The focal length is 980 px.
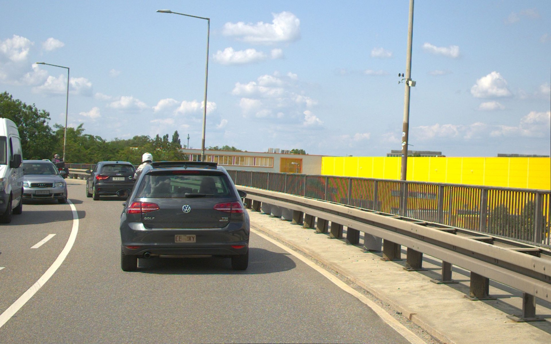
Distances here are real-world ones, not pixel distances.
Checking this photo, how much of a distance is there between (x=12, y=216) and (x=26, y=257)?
807 cm

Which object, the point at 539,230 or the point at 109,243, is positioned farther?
the point at 109,243

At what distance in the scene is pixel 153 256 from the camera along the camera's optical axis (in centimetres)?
1224

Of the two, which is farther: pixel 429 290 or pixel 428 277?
pixel 428 277

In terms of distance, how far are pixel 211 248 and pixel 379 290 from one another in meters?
2.27

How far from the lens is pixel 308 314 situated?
9.68 meters

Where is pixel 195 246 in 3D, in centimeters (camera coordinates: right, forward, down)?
(-98, 1221, 96)

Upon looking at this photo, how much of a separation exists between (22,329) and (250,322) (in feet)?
6.65

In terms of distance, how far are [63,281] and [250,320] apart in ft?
12.3

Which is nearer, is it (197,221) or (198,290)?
(198,290)

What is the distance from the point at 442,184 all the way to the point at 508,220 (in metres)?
3.79

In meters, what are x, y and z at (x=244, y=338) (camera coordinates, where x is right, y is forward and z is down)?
(-0.24, 8.31, 1.43)

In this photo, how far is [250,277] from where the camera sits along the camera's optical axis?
40.4 ft

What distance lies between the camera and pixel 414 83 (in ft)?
79.2

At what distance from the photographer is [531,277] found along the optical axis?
7.67m

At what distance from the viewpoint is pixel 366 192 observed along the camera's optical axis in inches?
1064

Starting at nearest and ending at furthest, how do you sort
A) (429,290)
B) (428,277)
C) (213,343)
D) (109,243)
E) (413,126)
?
(213,343), (429,290), (428,277), (109,243), (413,126)

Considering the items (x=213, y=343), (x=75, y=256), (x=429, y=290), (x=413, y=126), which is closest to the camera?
(x=213, y=343)

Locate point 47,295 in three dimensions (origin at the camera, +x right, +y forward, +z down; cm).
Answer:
(-247, 1074, 138)

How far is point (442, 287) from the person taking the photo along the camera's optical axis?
35.6ft

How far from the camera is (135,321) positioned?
908cm

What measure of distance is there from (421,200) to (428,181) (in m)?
0.77

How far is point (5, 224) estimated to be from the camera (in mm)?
22193
